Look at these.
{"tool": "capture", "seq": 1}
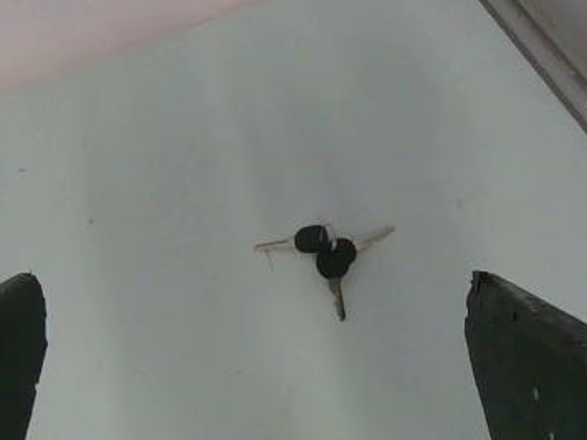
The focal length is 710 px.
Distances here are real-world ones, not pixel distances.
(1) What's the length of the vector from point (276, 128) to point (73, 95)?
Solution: around 22.7 centimeters
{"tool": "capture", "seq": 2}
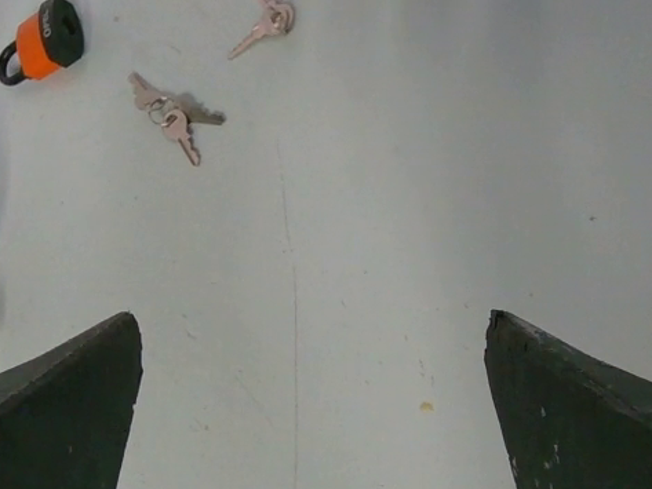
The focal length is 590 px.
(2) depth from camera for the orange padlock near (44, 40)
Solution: around 39.0 centimeters
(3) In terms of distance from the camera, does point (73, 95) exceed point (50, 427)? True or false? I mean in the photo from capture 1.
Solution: true
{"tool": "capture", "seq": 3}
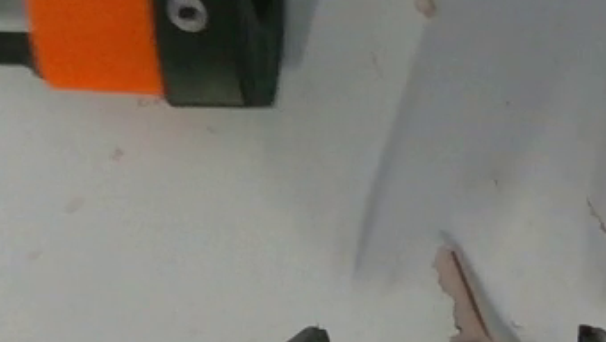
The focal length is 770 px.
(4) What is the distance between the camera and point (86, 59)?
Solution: around 15.0 centimeters
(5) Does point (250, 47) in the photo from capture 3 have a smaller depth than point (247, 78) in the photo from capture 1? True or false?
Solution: true
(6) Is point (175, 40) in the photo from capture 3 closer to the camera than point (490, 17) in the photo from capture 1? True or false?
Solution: true
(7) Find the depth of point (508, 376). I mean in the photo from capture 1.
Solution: around 12.7 centimeters
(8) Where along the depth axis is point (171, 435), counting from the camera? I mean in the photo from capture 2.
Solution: around 33.1 centimeters
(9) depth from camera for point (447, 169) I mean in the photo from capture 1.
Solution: around 52.8 centimeters
